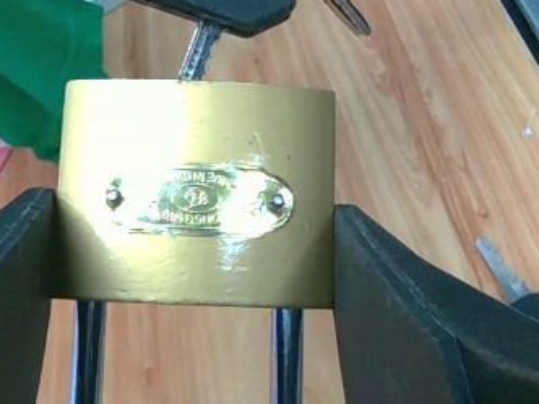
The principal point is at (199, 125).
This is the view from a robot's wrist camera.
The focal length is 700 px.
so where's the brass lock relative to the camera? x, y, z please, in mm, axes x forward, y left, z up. (138, 0, -6)
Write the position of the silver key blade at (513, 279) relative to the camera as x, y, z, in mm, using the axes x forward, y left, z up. (309, -139, -68)
